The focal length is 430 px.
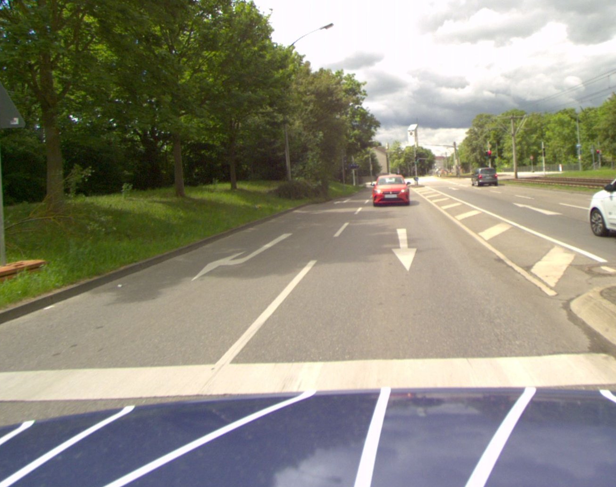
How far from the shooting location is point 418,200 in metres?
22.2

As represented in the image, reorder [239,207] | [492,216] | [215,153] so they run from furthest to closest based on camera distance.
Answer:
[215,153] > [239,207] > [492,216]

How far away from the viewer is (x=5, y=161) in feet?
58.3

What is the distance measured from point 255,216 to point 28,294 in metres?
10.2

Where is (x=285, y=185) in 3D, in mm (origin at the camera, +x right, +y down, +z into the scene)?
(-1093, -3363, 24757)

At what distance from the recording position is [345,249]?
31.6ft

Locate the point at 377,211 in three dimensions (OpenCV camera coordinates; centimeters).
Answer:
(303, -135, 1803)

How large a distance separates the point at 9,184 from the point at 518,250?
17372mm

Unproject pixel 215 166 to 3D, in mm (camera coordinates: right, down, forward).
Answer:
(-7590, -6773, 38525)

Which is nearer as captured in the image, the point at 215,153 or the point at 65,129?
the point at 65,129

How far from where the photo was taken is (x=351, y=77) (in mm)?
45067

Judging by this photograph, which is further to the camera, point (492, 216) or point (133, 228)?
point (492, 216)

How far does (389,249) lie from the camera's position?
363 inches

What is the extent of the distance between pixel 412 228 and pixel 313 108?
15.7 meters

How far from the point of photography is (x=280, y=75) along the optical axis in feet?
65.4

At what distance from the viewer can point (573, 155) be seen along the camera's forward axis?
58398 mm

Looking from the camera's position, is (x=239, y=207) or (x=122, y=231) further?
(x=239, y=207)

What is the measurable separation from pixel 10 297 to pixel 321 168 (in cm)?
2079

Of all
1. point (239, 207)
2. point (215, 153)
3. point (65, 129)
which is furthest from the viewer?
point (215, 153)

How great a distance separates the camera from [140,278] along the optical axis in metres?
8.45

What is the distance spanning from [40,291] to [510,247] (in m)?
8.01

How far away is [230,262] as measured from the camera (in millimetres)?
9336

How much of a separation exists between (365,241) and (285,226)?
483 cm
